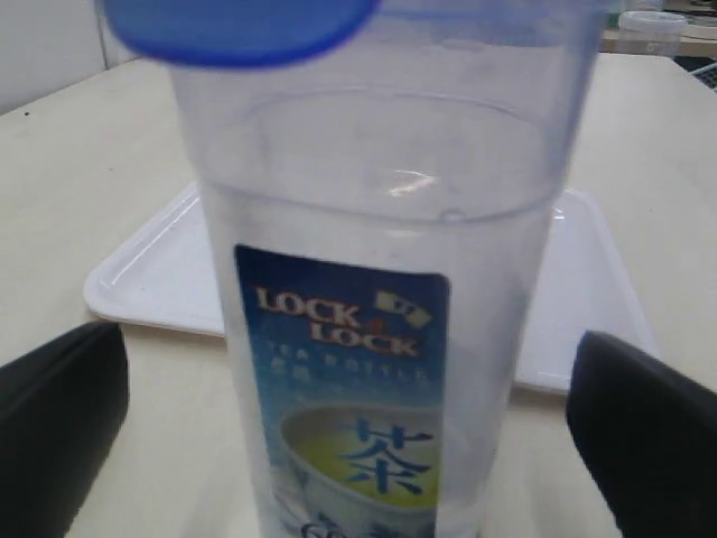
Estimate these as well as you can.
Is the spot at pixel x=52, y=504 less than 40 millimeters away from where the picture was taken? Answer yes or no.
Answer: No.
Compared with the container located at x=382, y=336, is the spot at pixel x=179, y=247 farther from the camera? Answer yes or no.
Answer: Yes.
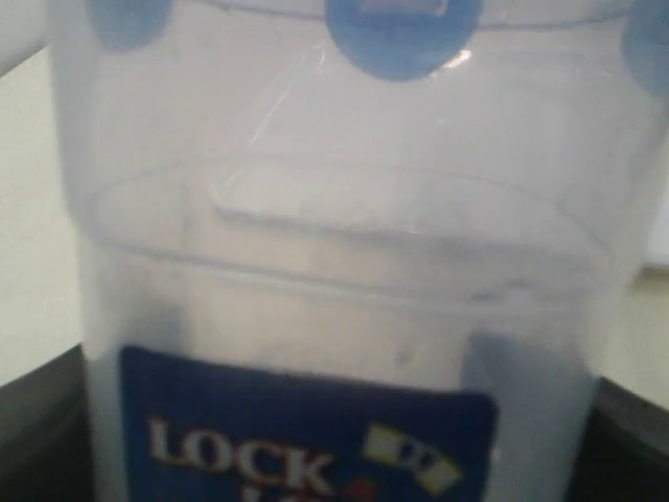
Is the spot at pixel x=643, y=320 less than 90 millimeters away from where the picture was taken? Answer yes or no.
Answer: No.
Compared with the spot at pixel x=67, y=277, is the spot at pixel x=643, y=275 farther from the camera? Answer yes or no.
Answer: No.
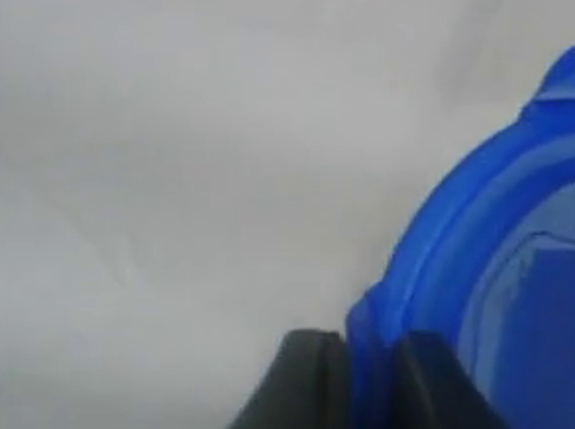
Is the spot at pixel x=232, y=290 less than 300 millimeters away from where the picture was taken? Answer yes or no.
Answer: No.
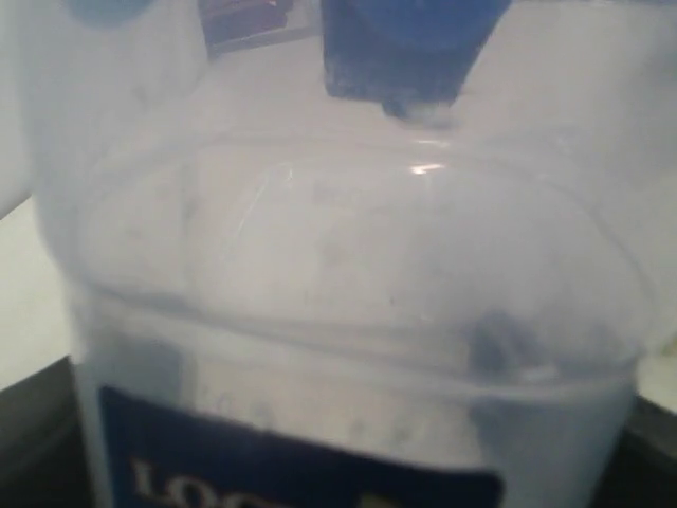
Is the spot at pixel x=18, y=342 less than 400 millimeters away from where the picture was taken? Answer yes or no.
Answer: Yes.
